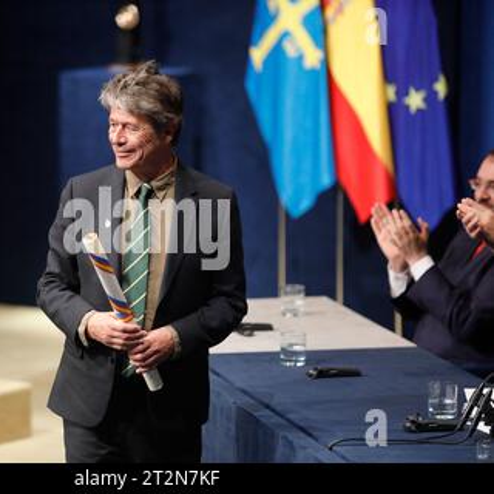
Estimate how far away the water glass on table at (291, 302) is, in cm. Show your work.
Opposite edges: (292, 283), (292, 316)
Actual size ≈ 12.9 cm
Apparent size = 316 - 283 = 33 px
Focal length ≈ 2940 px
Distance from the camera = focal length · actual size / apparent size = 2940 · 12.9 / 33 = 1149.3 cm
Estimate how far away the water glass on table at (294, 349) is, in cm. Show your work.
Opposite edges: (292, 331), (292, 366)
Actual size ≈ 11.3 cm
Apparent size = 366 - 331 = 35 px
Distance from the camera = focal length · actual size / apparent size = 2940 · 11.3 / 35 = 949.2 cm
